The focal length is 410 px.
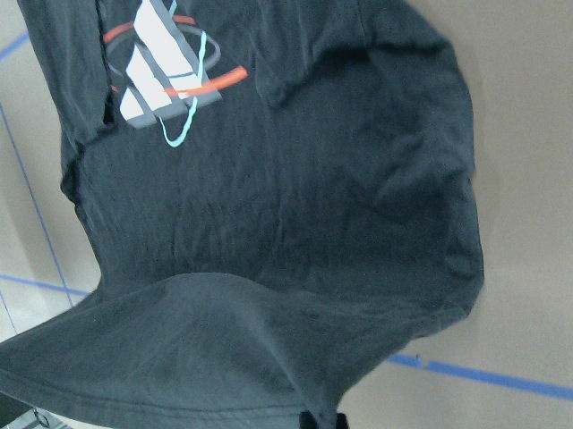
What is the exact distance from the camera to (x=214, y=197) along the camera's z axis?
1.407ft

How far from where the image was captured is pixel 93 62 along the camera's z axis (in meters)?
0.475

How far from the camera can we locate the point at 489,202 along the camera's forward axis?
276 millimetres

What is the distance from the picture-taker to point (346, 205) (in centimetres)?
34.1

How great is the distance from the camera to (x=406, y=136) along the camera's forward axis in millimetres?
294

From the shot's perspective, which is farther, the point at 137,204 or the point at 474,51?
the point at 137,204

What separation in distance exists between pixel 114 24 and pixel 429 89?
0.337m

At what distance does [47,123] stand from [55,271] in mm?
295

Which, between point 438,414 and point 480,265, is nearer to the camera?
point 480,265

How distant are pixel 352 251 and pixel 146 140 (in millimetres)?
269

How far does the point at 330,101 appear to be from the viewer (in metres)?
0.320

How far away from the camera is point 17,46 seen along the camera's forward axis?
574 millimetres

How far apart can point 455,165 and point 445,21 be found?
0.302 ft

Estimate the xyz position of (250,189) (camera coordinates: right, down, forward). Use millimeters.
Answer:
(-36, -23, 396)

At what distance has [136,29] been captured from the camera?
0.415 meters

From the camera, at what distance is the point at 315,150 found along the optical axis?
0.340 metres

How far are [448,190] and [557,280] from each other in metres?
0.088

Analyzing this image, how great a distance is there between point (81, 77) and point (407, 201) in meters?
0.419

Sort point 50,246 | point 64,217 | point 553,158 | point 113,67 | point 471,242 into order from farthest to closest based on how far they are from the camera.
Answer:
point 50,246
point 64,217
point 113,67
point 471,242
point 553,158

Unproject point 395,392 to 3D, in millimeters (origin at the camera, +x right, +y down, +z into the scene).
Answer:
(97, 163, 375)

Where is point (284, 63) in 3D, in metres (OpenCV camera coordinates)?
(-0.003, -0.120, 0.332)

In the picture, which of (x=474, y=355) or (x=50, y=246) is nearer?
(x=474, y=355)

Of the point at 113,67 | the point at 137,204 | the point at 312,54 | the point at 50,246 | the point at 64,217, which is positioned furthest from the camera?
the point at 50,246
